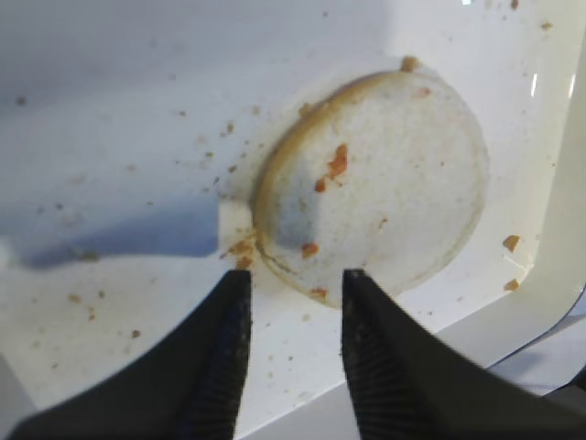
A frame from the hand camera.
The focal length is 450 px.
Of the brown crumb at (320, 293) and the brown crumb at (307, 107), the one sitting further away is the brown crumb at (320, 293).
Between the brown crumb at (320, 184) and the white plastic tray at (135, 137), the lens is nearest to the white plastic tray.
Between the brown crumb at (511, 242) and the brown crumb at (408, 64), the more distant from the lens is the brown crumb at (511, 242).
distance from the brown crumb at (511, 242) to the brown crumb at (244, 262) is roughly 14.6 centimetres
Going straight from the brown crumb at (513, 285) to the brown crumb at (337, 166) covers 16.3 centimetres.
